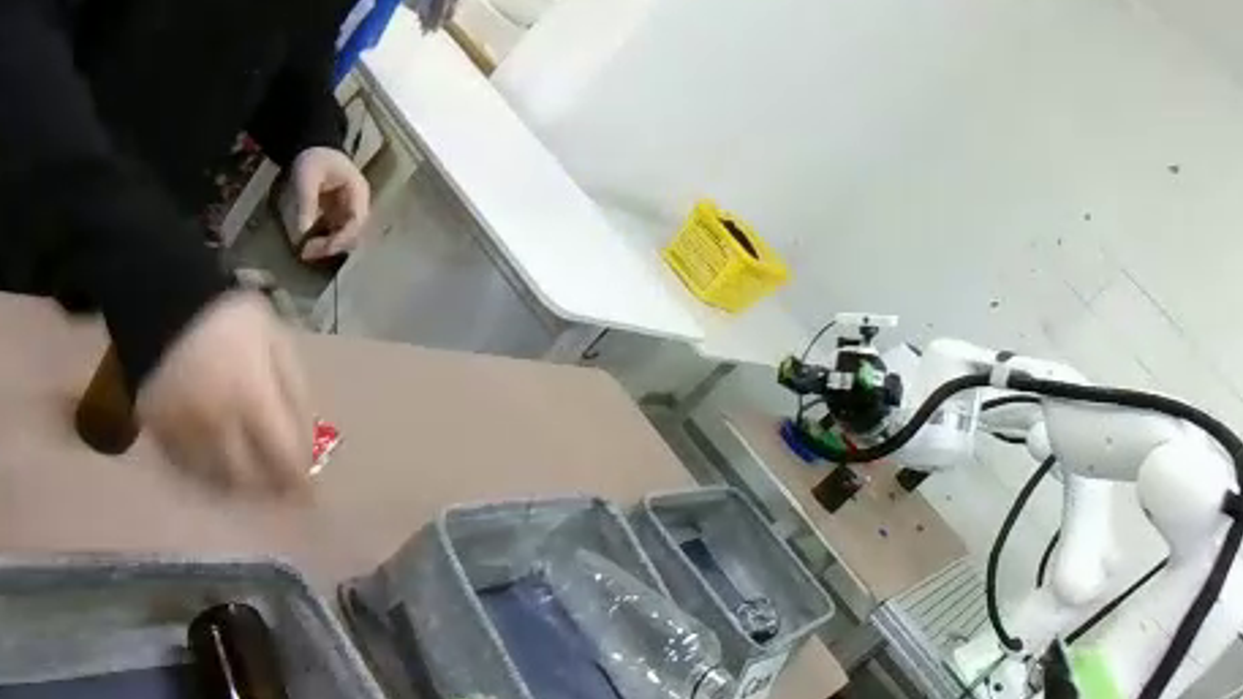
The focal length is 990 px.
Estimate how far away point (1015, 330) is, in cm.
363.8
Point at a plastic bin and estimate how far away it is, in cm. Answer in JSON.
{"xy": [741, 564], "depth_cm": 129.5}
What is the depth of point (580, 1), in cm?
223.0
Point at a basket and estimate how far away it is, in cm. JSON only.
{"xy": [716, 257], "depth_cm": 259.3}
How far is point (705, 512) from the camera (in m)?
1.280
